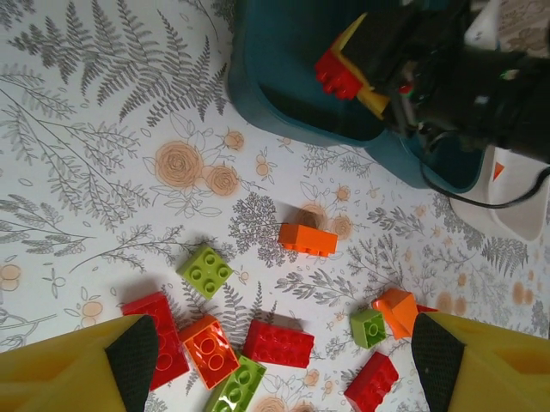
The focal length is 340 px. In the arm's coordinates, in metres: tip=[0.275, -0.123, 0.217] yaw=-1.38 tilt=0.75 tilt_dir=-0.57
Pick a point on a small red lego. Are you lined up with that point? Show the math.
Small red lego: at (270, 343)
Going straight down, the gripper lands at: (143, 265)
Offset right in the picture ≈ 0.105 m
Offset up in the picture ≈ -0.076 m
Picture right, in the arm's axes = (cos(yaw), sin(yaw)) = (cos(-1.38), sin(-1.38)) = (0.190, -0.982)
Picture up, in the arm's axes = (-sin(yaw), cos(yaw)) = (0.982, 0.190)
Move = offset right · picture right + offset up · picture up = 0.105 · (0.190, -0.982) + (-0.076) · (0.982, 0.190) = (-0.055, -0.118) m
New position = tip + move = (0.275, -0.123) + (-0.055, -0.118) = (0.220, -0.241) m
Length of the move = √((-0.055)² + (-0.118)²) = 0.130 m
Lined up (within 0.02 m)? 0.130 ≥ 0.02, so no
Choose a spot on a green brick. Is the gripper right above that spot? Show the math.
Green brick: at (204, 270)
Going straight down, the gripper lands at: (143, 265)
Offset right in the picture ≈ 0.044 m
Offset up in the picture ≈ -0.005 m
Picture right, in the arm's axes = (cos(yaw), sin(yaw)) = (cos(-1.38), sin(-1.38)) = (0.190, -0.982)
Picture up, in the arm's axes = (-sin(yaw), cos(yaw)) = (0.982, 0.190)
Move = offset right · picture right + offset up · picture up = 0.044 · (0.190, -0.982) + (-0.005) · (0.982, 0.190) = (0.003, -0.044) m
New position = tip + move = (0.275, -0.123) + (0.003, -0.044) = (0.278, -0.167) m
Length of the move = √(0.003² + (-0.044)²) = 0.044 m
Lined up (within 0.02 m)? 0.044 ≥ 0.02, so no
